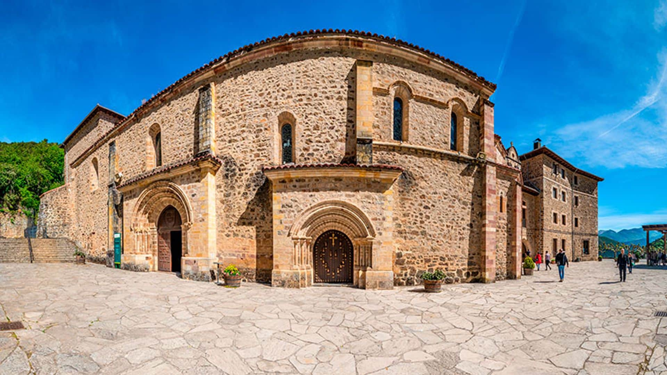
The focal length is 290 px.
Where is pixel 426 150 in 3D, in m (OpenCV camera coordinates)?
(3.73, -1.51, 11.84)

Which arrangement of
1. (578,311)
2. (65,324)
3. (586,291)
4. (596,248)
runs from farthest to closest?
(596,248)
(586,291)
(578,311)
(65,324)

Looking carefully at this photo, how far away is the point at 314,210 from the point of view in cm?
1051

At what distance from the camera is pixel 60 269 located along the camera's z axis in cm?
1431

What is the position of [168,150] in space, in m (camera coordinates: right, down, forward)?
(-7.98, -1.79, 14.22)

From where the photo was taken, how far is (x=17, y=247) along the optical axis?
20.0 meters

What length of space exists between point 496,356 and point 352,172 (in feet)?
22.0

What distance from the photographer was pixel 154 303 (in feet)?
25.6

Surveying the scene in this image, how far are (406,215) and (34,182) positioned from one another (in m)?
42.8

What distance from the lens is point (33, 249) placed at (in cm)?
2005

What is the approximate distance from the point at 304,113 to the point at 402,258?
22.0ft

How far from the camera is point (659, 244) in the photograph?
41.0 m

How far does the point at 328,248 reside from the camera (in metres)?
11.2

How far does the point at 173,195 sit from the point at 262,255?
5.27 metres

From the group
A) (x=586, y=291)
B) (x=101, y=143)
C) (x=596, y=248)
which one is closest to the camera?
(x=586, y=291)

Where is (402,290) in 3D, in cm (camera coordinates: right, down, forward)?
(242, 361, 1031)

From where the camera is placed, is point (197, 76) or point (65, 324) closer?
point (65, 324)

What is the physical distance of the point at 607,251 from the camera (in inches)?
1646

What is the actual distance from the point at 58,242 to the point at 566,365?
29710mm

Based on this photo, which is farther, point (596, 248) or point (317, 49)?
point (596, 248)

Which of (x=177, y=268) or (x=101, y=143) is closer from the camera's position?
(x=177, y=268)

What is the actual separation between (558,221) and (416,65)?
26.4 meters

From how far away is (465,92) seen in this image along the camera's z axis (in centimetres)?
1324
